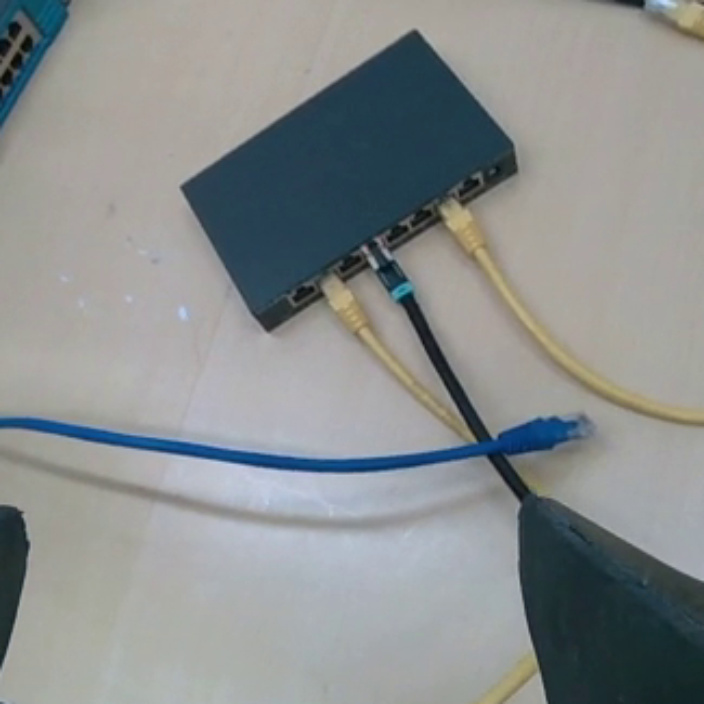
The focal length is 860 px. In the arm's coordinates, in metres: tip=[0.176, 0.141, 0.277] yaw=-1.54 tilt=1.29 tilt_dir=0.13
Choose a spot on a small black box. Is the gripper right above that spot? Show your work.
Small black box: at (360, 163)
Going straight down, the gripper lands at: (481, 674)
Gap right in the picture ~ -0.034 m
Gap up in the picture ~ 0.253 m
Picture right, in the arm's axes = (cos(yaw), sin(yaw)) = (cos(-1.54), sin(-1.54)) = (0.031, -1.000)
Picture up, in the arm's axes = (-sin(yaw), cos(yaw)) = (1.000, 0.031)
Move = gap right * picture right + gap up * picture up = -0.034 * (0.031, -1.000) + 0.253 * (1.000, 0.031) = (0.252, 0.042) m
New position = tip + move = (0.176, 0.141) + (0.252, 0.042) = (0.428, 0.183) m
Length of the move = sqrt(0.252**2 + 0.042**2) = 0.255 m
Lined up (within 0.02 m)? 0.255 >= 0.02, so no
